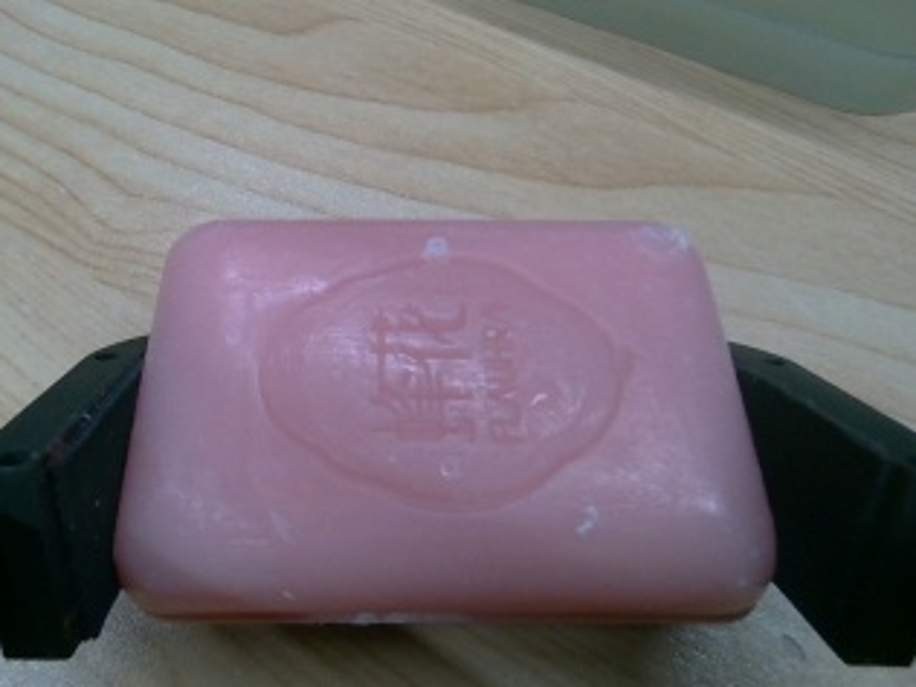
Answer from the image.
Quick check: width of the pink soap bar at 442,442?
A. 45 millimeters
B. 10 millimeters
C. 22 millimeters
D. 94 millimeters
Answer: A
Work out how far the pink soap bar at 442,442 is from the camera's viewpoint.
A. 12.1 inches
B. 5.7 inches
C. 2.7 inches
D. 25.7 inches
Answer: C
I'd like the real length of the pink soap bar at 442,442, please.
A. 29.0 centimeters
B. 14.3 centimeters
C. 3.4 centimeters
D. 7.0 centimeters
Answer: D
